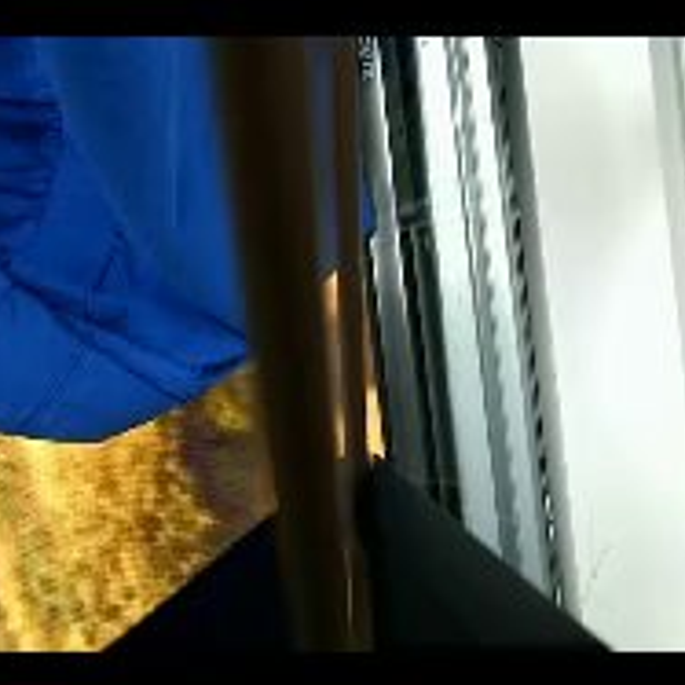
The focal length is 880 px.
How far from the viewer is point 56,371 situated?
30.0cm

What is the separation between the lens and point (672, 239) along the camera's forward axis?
1.261ft

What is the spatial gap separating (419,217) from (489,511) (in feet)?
0.415

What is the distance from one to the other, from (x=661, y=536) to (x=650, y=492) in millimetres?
20

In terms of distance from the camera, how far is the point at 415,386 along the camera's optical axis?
36.6 centimetres

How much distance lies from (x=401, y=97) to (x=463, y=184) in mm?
44

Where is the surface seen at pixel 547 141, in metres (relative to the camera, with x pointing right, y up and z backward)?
(0.086, 0.085, -0.372)

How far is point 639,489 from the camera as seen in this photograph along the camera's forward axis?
1.248 ft

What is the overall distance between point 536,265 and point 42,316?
0.199 metres

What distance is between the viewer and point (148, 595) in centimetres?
32.9

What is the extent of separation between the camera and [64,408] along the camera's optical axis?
0.999ft

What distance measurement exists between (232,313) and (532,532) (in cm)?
16.1

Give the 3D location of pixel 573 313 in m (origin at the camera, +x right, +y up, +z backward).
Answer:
(0.098, 0.012, -0.375)

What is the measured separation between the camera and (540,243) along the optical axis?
372mm

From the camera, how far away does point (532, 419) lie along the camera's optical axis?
0.372 m

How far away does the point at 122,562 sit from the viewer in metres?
0.327

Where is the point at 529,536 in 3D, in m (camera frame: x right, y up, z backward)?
(0.079, -0.082, -0.371)

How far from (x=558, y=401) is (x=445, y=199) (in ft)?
0.321
